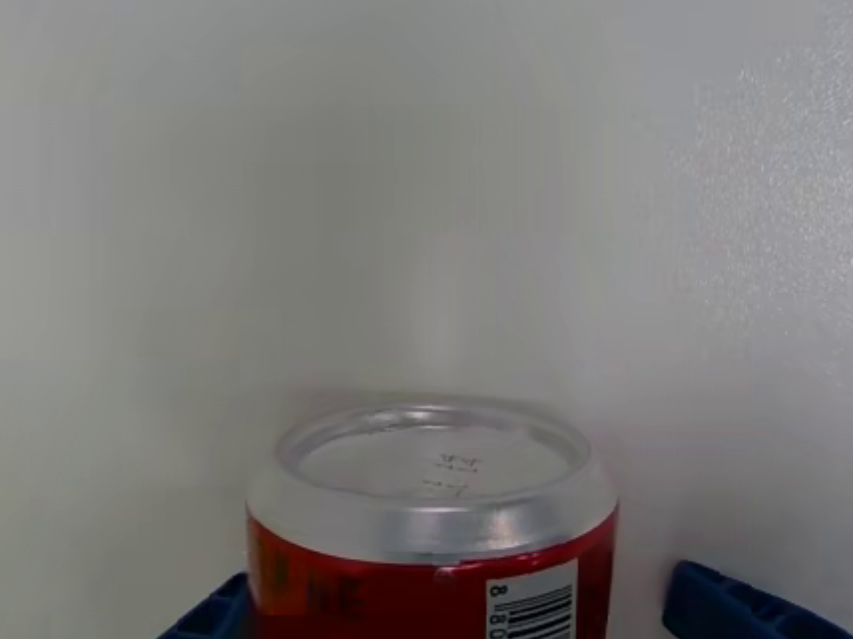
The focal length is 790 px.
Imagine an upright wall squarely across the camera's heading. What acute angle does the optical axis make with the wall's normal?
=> ~71°
